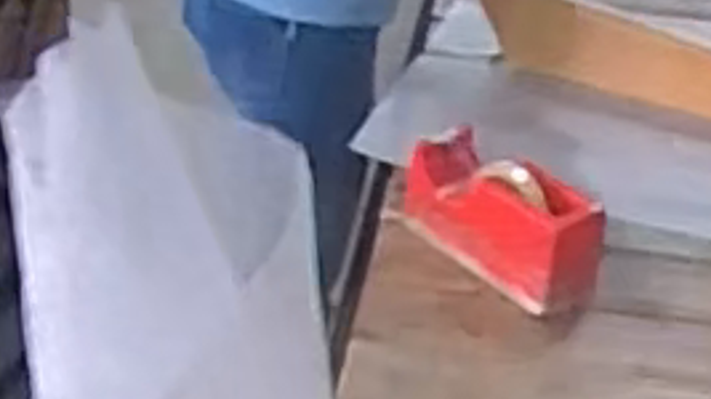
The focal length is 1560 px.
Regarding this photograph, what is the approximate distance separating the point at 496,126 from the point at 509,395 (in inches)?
20.01

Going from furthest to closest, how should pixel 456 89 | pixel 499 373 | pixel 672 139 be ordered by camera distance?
pixel 456 89, pixel 672 139, pixel 499 373

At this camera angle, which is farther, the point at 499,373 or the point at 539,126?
the point at 539,126

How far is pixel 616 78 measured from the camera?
6.858ft

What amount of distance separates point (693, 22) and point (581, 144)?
57.1cm

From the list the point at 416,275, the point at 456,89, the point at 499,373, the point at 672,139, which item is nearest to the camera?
the point at 499,373

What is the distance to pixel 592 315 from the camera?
5.090ft

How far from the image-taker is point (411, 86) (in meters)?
2.059

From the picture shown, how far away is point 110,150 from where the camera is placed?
8.91 inches

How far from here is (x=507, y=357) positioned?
149.9 centimetres

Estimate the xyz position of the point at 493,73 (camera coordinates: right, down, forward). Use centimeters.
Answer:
(18.4, -16.8, 208.5)

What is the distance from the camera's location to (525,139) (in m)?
1.840

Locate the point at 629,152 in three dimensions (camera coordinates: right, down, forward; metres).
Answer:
(0.318, -0.054, 1.818)

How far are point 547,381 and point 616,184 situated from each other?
0.383 meters

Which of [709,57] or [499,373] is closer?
[499,373]

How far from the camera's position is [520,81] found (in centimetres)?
205.1

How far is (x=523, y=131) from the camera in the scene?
1.847 meters

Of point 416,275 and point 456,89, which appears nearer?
point 416,275

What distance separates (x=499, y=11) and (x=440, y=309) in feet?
2.271

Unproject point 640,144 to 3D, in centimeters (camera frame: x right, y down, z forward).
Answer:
(33.4, -6.4, 183.9)

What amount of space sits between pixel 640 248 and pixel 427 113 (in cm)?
42.9

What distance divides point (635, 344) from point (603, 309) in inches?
2.41

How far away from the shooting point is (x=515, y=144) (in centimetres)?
184.6
